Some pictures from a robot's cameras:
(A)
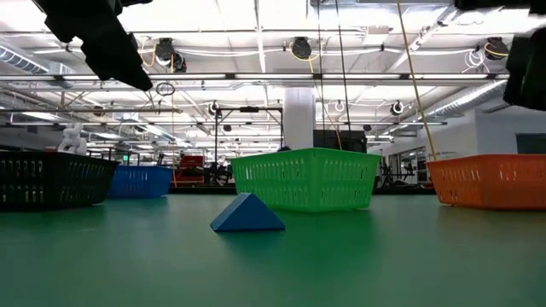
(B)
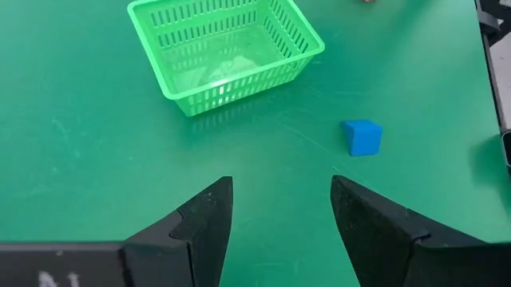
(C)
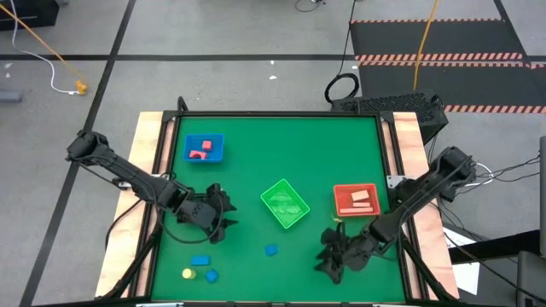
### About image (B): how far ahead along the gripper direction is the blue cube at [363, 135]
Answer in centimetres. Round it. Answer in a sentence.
Counting only the direction the gripper points, the blue cube at [363, 135] is ahead of the jaw tips by 14 centimetres.

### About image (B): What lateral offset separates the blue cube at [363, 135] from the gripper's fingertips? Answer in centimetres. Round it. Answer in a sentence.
To be in line with the blue cube at [363, 135], the fingertips should slide 9 centimetres to the right.

